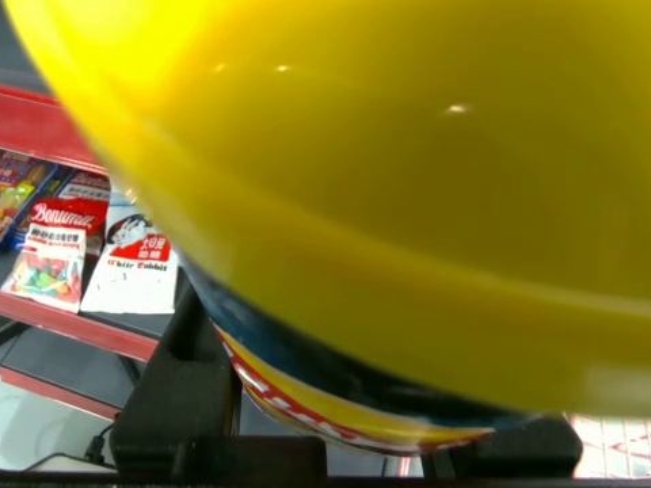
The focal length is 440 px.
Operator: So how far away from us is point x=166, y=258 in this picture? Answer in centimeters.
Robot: 63.1 centimeters.
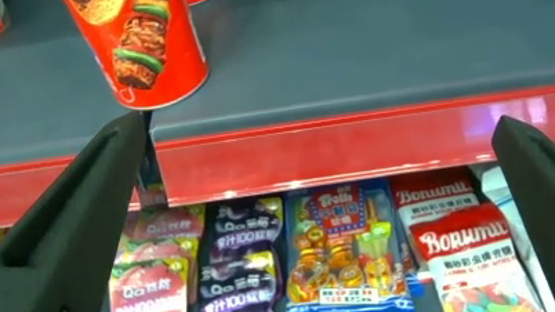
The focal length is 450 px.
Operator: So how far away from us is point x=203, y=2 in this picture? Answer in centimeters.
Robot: 36.8 centimeters.
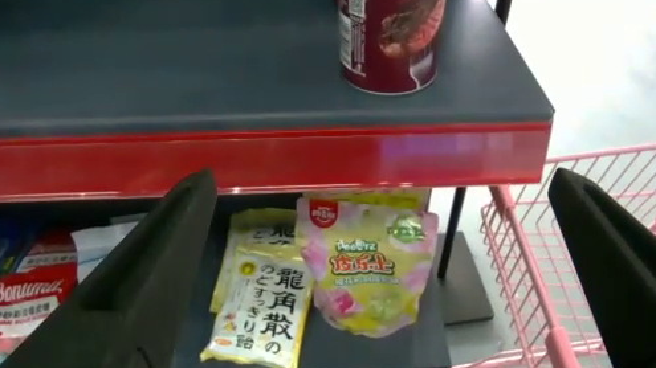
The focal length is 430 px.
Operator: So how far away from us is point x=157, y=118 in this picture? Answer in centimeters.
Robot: 27.1 centimeters.
